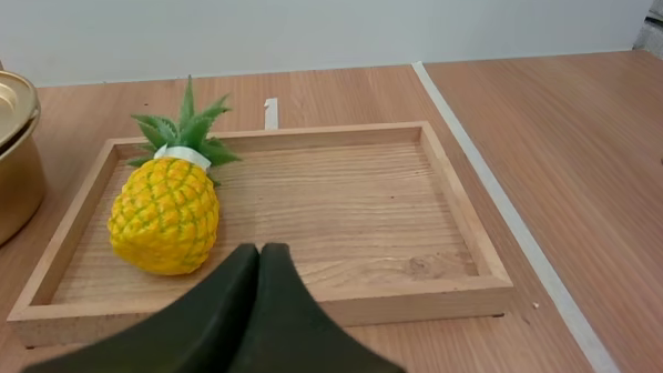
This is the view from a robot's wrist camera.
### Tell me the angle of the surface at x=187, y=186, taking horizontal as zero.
38 degrees

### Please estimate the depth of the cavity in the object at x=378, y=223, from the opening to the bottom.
0.016 meters

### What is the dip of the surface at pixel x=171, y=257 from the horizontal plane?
86 degrees

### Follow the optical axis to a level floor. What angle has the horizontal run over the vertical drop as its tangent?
48 degrees

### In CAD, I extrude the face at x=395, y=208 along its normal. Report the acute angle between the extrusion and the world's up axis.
1 degree

